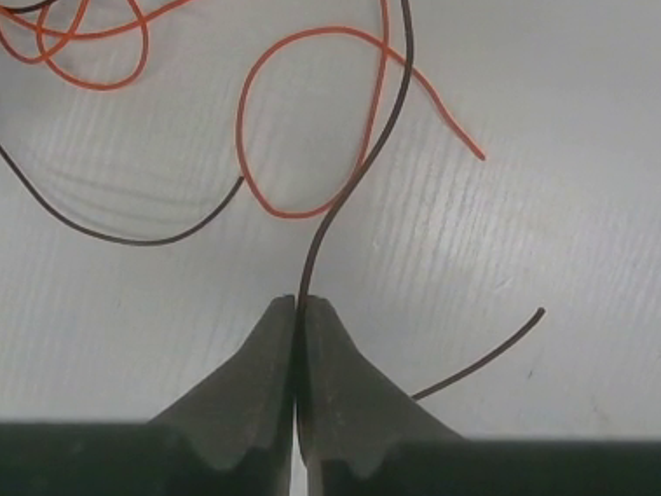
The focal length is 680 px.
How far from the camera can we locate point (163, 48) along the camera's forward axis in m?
0.253

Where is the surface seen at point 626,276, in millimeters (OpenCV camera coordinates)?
(112, 10, 264)

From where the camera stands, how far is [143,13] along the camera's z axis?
251mm

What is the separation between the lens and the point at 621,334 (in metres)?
0.266

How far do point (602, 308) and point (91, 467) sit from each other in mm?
257

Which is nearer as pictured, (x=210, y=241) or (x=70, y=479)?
(x=70, y=479)

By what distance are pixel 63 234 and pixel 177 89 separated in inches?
2.74

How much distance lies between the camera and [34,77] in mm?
252

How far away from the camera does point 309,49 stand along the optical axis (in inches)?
10.00

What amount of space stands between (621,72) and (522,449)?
0.254m

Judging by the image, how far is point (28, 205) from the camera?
0.842ft

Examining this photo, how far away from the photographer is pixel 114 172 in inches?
10.09

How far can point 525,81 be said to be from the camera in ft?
0.843

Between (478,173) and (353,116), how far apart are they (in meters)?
0.051

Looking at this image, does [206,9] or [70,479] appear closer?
[70,479]

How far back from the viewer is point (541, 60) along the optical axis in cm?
25.7

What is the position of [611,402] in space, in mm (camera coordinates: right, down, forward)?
(107, 59, 268)

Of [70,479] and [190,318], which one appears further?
[190,318]

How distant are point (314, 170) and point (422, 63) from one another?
0.183ft

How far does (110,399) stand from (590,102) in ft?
0.700

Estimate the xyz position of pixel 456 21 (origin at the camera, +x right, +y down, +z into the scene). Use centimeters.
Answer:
(4.6, -8.4, 25.5)
